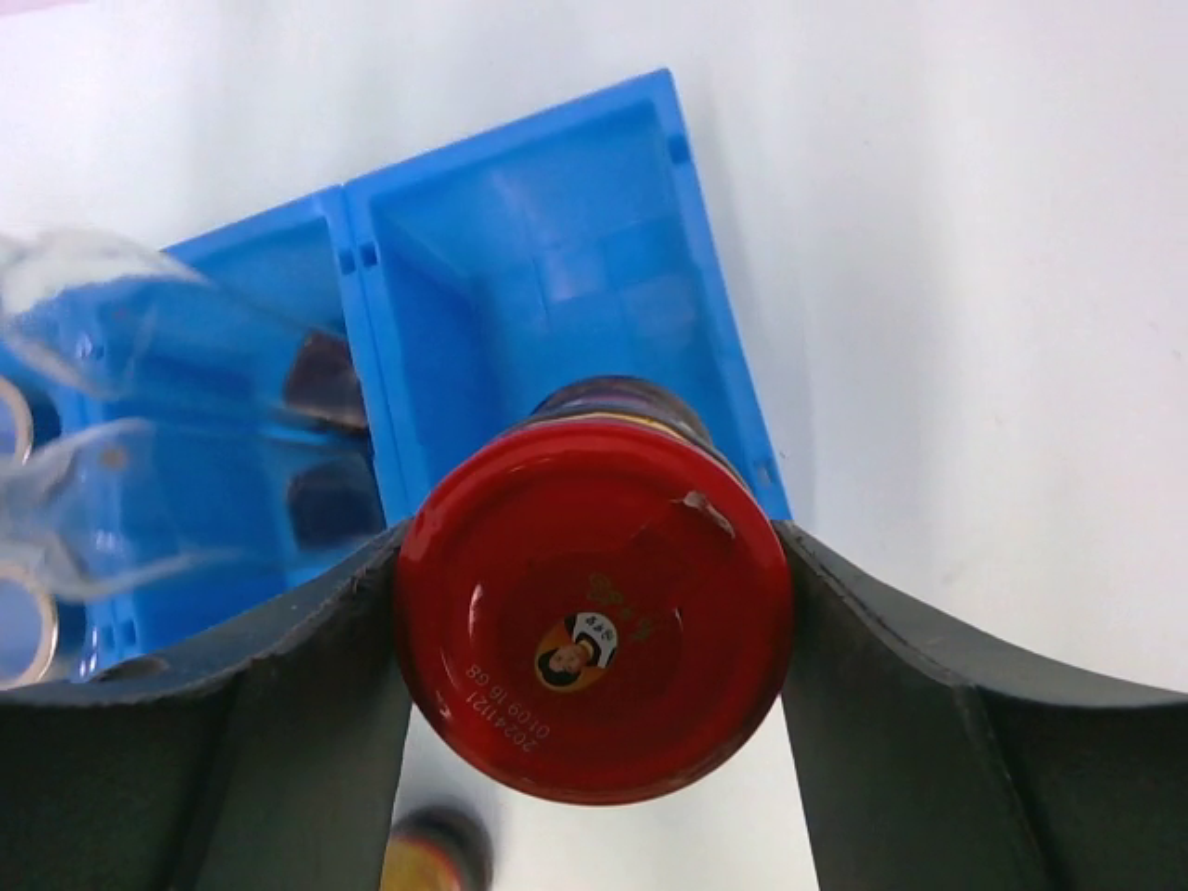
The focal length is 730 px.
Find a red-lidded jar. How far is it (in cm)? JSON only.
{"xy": [596, 583], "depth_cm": 11.4}
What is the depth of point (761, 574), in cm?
11.4
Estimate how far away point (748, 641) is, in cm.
11.5
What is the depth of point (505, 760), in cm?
11.9
